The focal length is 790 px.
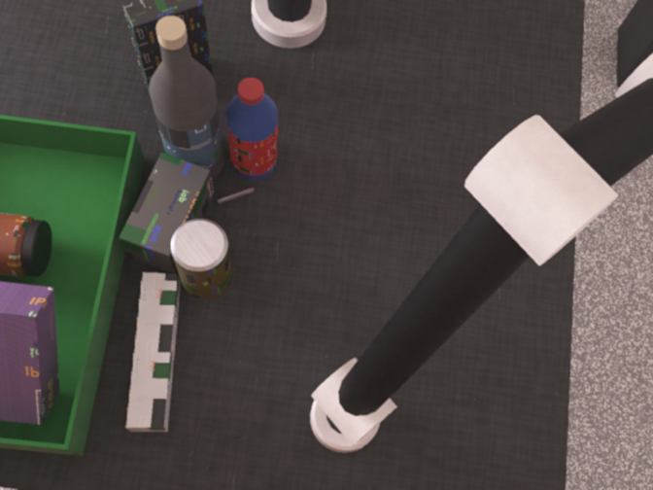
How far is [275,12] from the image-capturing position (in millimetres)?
1137

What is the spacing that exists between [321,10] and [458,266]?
707 millimetres

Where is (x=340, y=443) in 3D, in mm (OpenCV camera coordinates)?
(17, 238, 943)

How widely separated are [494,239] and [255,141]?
530 millimetres

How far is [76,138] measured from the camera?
1.05 metres

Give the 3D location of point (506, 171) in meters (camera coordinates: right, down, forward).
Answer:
(0.109, -0.044, 0.471)

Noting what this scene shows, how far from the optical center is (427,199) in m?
1.10

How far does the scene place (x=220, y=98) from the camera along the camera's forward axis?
3.725 ft

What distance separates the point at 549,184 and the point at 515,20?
835 millimetres

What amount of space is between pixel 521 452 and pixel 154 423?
0.46m

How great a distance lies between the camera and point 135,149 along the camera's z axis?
40.71 inches

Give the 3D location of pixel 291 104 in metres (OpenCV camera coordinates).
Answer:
(-0.051, -0.203, 1.140)

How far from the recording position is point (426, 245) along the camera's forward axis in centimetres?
107.7

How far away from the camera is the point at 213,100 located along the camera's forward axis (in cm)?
92.9

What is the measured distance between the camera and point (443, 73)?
1.18 metres

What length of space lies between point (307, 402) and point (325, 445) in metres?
0.06

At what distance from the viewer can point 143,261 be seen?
103.2cm
